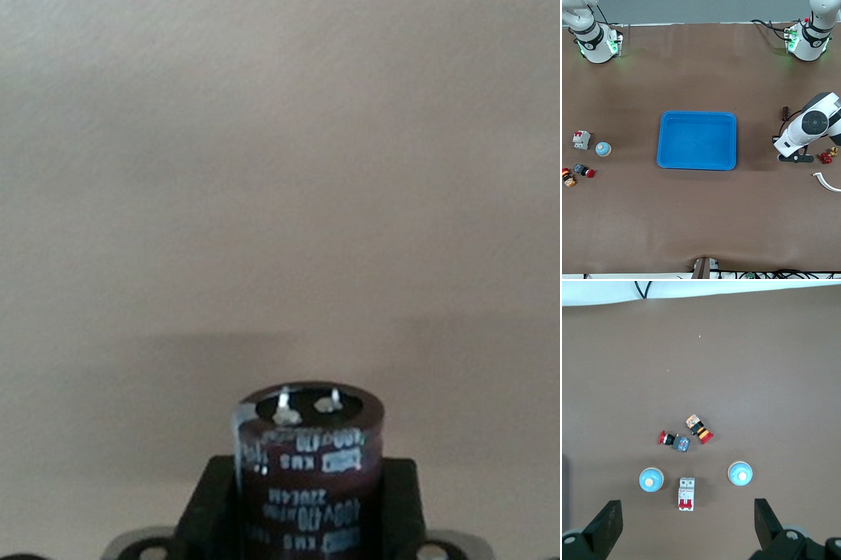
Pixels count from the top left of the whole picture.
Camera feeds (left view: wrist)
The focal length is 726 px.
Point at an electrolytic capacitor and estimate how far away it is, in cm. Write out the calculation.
Pixel: (307, 512)
Opposite edges: (241, 518), (380, 518)
Span in the image = 380 - 241 = 139 px
Actual span ≈ 2.6 cm
Depth = focal length · actual span / span in the image = 726 · 2.6 / 139 = 13.6 cm
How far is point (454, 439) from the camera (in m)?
0.21
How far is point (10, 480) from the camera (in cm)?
22.4
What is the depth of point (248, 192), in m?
0.19
